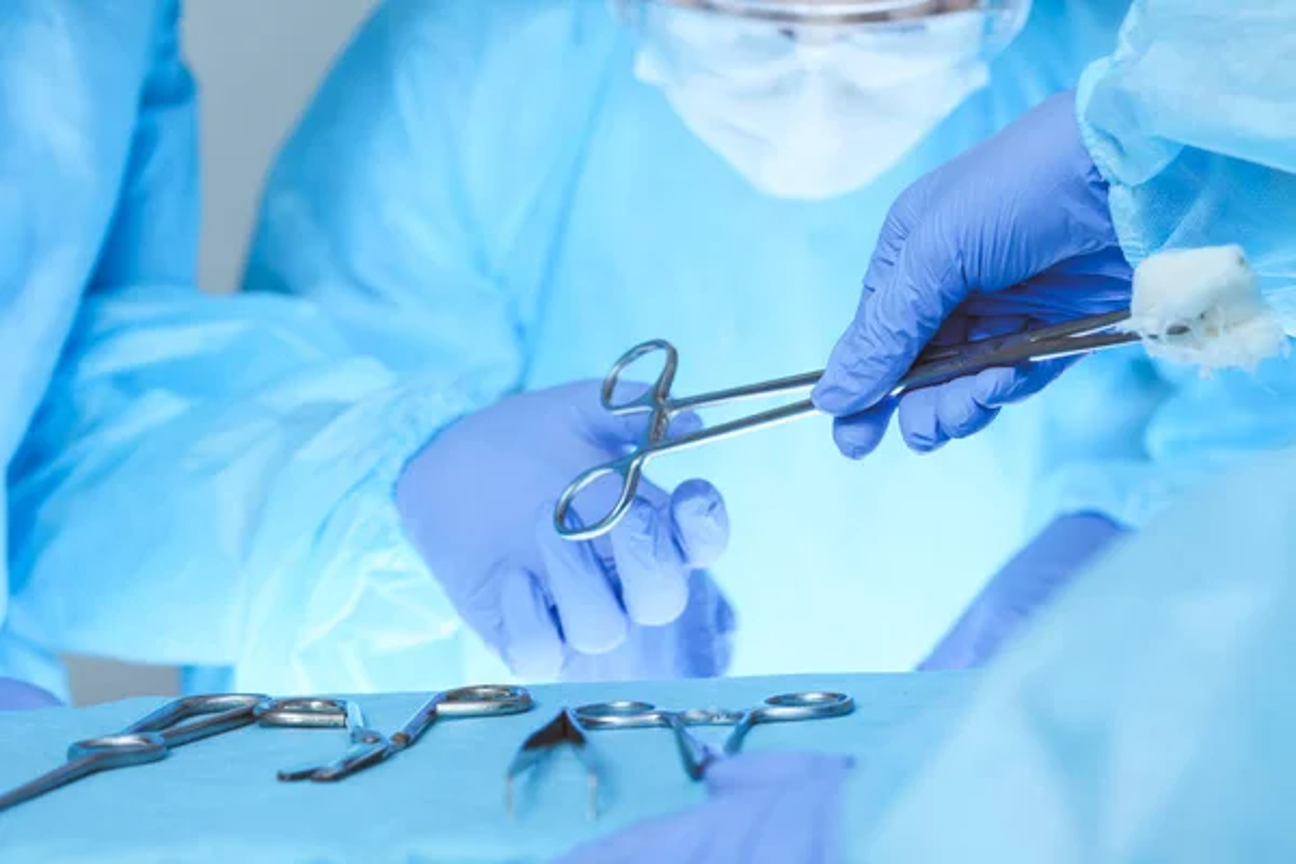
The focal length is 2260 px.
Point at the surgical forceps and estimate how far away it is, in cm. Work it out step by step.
Pixel: (912, 381)
Edges: (562, 493), (1128, 316)
Size in pixels = sqrt((1128 - 562)^2 + (493 - 316)^2) = 593 px
True size: about 23.5 cm
Distance from the camera = focal length * true size / size in pixels = 2260 * 23.5 / 593 = 89.6 cm
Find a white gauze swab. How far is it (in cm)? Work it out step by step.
Pixel: (1204, 309)
Edges: (1135, 281), (1286, 342)
Size in pixels = sqrt((1286 - 1135)^2 + (342 - 281)^2) = 163 px
True size: about 5.7 cm
Distance from the camera = focal length * true size / size in pixels = 2260 * 5.7 / 163 = 79.0 cm
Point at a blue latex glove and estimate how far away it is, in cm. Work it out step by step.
Pixel: (975, 279)
Edges: (841, 448), (1083, 145)
Size in pixels = sqrt((1083 - 841)^2 + (448 - 145)^2) = 388 px
True size: about 15.9 cm
Distance from the camera = focal length * true size / size in pixels = 2260 * 15.9 / 388 = 92.6 cm
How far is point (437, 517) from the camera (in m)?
1.126
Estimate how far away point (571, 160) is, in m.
1.275
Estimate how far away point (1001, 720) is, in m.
0.596
